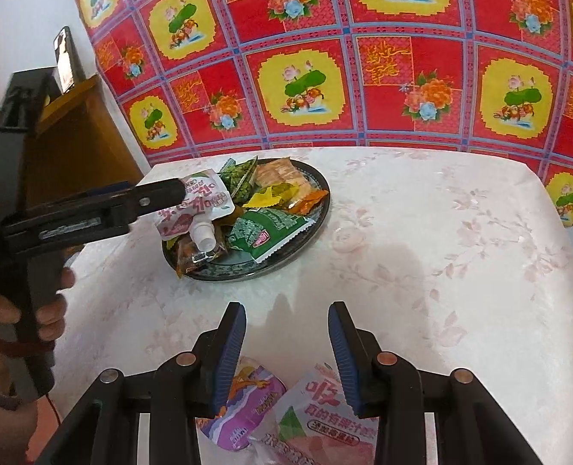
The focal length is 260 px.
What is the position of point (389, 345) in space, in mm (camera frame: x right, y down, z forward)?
(66, 72, 149)

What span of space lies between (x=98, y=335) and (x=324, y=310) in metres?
0.23

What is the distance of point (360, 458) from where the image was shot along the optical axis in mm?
84

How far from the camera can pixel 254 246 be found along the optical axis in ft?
0.61

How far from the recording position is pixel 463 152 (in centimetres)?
29.1

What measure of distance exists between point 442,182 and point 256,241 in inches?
7.83

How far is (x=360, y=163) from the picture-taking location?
0.29 meters

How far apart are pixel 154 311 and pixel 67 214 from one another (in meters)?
0.14

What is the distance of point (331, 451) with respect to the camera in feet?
0.29

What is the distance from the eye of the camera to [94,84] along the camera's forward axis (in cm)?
35.8

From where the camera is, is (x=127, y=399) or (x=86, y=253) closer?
(x=127, y=399)

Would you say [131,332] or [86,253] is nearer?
[131,332]

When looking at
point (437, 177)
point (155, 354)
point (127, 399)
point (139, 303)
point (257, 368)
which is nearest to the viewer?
point (127, 399)

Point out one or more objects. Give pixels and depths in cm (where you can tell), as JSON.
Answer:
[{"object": "purple packet", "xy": [245, 415], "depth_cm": 12.3}, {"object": "pink pouch", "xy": [321, 437], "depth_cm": 9.5}, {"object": "wooden cabinet", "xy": [86, 146], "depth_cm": 45.8}, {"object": "white floral cloth", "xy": [459, 254], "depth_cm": 17.7}, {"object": "pink-and-white spouted pouch", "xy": [198, 211], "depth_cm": 20.9}, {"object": "dark round plate", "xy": [288, 259]}]

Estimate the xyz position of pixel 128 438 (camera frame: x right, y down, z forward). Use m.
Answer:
(-0.044, 0.057, 0.046)

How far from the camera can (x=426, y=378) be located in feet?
0.22

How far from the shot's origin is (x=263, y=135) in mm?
386

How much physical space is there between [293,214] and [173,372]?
0.16 meters
